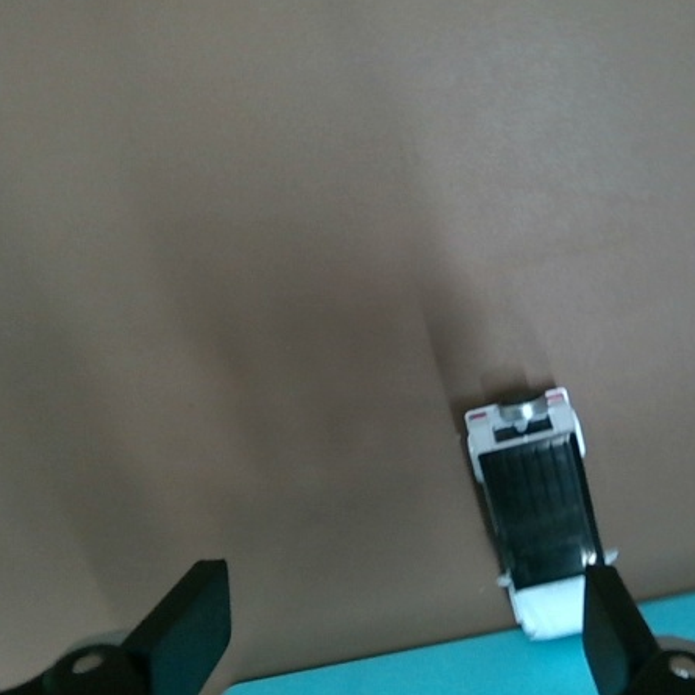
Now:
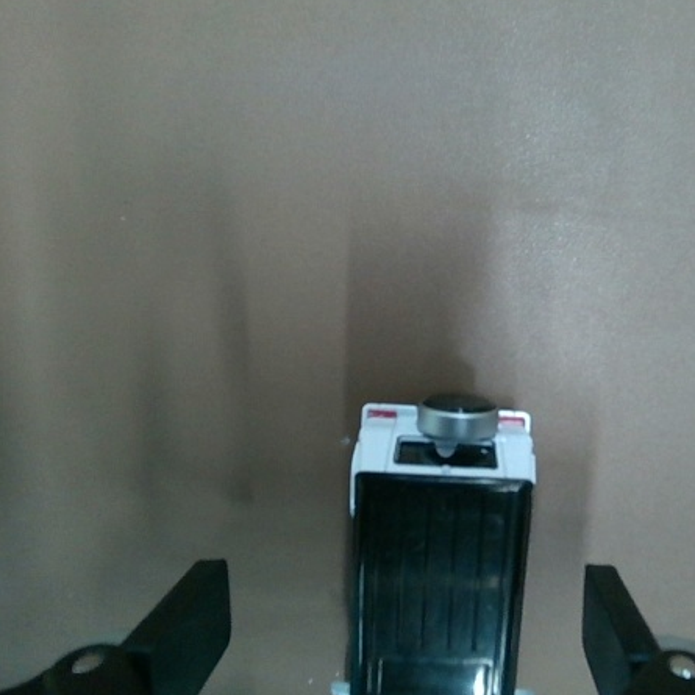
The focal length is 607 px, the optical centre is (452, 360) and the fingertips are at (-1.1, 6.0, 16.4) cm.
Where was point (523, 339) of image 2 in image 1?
[548, 342]
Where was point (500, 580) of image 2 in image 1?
[574, 490]
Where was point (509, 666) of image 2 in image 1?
[596, 537]
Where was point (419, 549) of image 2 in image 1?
[524, 486]
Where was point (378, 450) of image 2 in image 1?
[484, 438]
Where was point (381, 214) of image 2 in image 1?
[439, 295]
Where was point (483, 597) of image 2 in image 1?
[567, 502]
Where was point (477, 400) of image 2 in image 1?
[530, 391]
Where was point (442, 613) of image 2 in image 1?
[547, 517]
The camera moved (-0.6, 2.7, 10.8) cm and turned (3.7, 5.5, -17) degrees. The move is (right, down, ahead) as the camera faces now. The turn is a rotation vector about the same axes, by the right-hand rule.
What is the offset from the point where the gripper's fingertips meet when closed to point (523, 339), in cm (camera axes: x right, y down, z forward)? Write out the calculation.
Match in image 1: (548, 342)
Lens distortion: small
Corrected for the turn = (548, 342) rotated by (-3.7, -5.5, 17) degrees = (485, 401)
Shift in y = 401 - 339 = 62 px
Pixels from centre = 401 - 360 = 41 px
Depth = (focal length * move down - pixels from centre * move ahead) / shift = (607 * 2.7 - 41 * 10.8) / 62 = (1638.9 - 442.8) / 62 = 1196.1 / 62 = 19.3 cm
Right of the camera = (x - centre x) * depth / focal length = (523 - 452) * 19.3 / 607 = 2.3 cm
Down from the camera = (y - centre y) * depth / focal length = (339 - 360) * 19.3 / 607 = -0.7 cm
From the fingertips = (right, down, depth) - fingertips = (2.3, -0.7, 19.3) - (-1.1, 6.0, 16.4) = (3.4, -6.7, 2.9) cm
Between the fingers? no
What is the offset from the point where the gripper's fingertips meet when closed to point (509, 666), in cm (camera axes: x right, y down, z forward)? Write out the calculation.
Match in image 1: (596, 537)
Lens distortion: small
Corrected for the turn = (596, 537) rotated by (-3.7, -5.5, 17) degrees = (475, 604)
Shift in y = 604 - 666 = -62 px
Pixels from centre = 604 - 360 = 244 px
Depth = (focal length * move down - pixels from centre * move ahead) / shift = (607 * 2.7 - 244 * 10.8) / (-62) = (1638.9 - 2635.2) / (-62) = -996.3 / (-62) = 16.1 cm
Right of the camera = (x - centre x) * depth / focal length = (509 - 452) * 16.1 / 607 = 1.5 cm
Down from the camera = (y - centre y) * depth / focal length = (666 - 360) * 16.1 / 607 = 8.1 cm
From the fingertips = (right, down, depth) - fingertips = (1.5, 8.1, 16.1) - (-1.1, 6.0, 16.4) = (2.6, 2.1, -0.3) cm
Between the fingers? no
